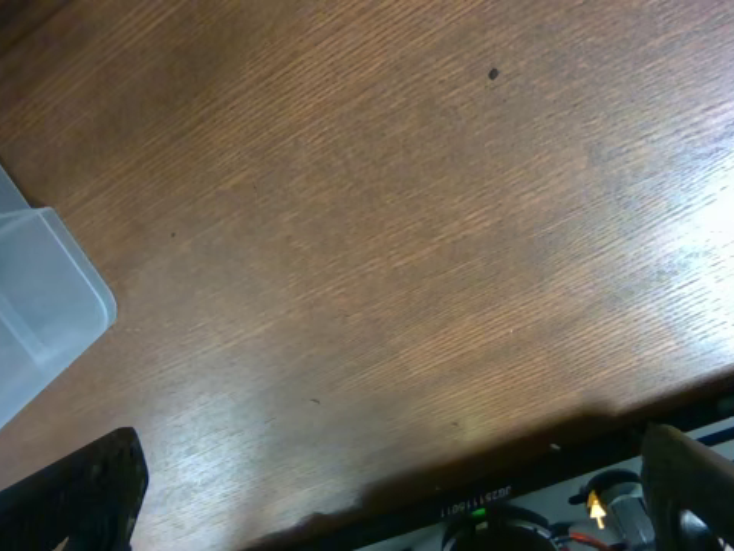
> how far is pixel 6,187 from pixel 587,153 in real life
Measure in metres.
About 0.297 m.
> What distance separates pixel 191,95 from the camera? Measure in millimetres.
It's about 239 mm away.
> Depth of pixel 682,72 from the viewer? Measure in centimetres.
Around 20.1 cm.
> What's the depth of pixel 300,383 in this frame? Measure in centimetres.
It's about 28.9 cm away.
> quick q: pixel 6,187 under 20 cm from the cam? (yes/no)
No
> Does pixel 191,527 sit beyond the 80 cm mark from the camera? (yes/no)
No
